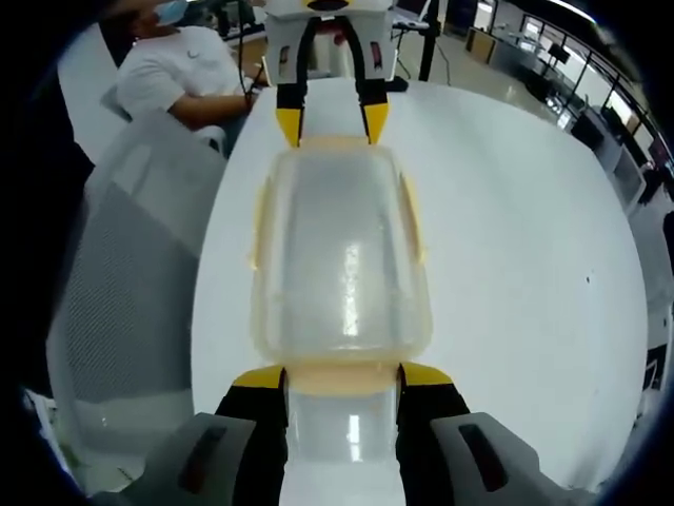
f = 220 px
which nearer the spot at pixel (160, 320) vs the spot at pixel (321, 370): spot at pixel (321, 370)
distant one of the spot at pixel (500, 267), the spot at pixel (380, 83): spot at pixel (500, 267)
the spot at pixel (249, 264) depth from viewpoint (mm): 230
